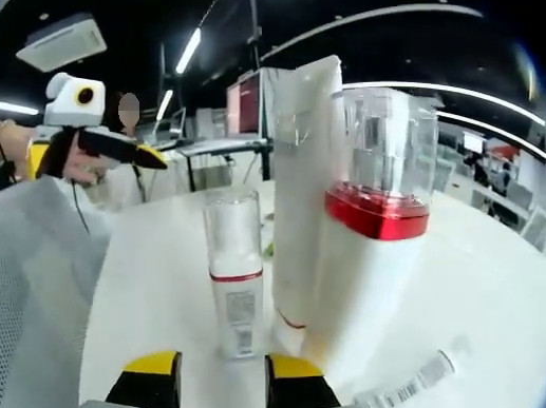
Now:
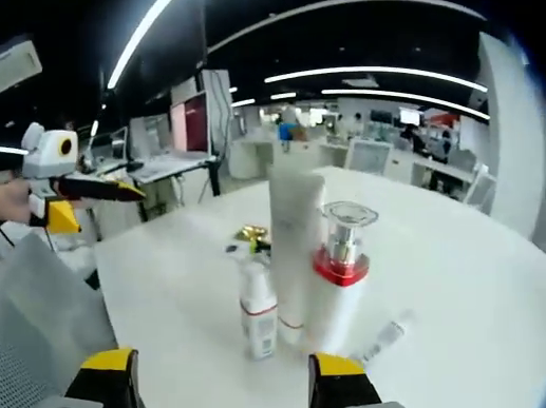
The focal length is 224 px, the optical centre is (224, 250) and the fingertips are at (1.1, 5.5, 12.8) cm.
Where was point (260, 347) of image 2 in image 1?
[233, 341]
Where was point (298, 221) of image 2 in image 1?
[304, 135]
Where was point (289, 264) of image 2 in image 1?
[293, 215]
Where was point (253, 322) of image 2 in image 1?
[221, 294]
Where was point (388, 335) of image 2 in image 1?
[433, 369]
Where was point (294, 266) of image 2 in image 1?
[299, 218]
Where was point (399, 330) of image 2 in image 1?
[448, 364]
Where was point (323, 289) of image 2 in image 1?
[340, 245]
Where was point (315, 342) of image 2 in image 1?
[320, 350]
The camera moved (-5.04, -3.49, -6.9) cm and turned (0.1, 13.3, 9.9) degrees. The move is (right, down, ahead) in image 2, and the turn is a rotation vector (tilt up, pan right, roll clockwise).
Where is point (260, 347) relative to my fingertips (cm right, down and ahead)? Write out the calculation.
Match in image 1: (233, 341)
Lens distortion: small
Without the rotation = (233, 341) rotated by (-0.1, -13.3, -9.9) degrees = (197, 344)
Disparity in x = 197 − 260 = -63 px
Pixels from centre = 197 − 224 = -27 px
Depth = (focal length × move right − pixels from centre × move ahead) ÷ disparity = (224 × (-5.04) − (-27) × (-6.9)) ÷ (-63) = (-1128.96 − 186.3) ÷ (-63) = -1315.26 ÷ (-63) = 20.9 cm
Right of the camera ≈ 3.6 cm
Down from the camera ≈ 9.9 cm
From the fingertips = (right, down, depth) − fingertips = (3.6, 9.9, 20.9) − (1.1, 5.5, 12.8) = (2.5, 4.4, 8.1) cm
Between the fingers? no
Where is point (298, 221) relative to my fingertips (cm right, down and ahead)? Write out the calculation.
Match in image 1: (304, 135)
Lens distortion: too large to triangulate
Depth ≈ 16.5 cm
Right of the camera ≈ 5.7 cm
Down from the camera ≈ -2.2 cm
From the fingertips = (right, down, depth) − fingertips = (5.7, -2.2, 16.5) − (1.1, 5.5, 12.8) = (4.6, -7.7, 3.7) cm
Between the fingers? no
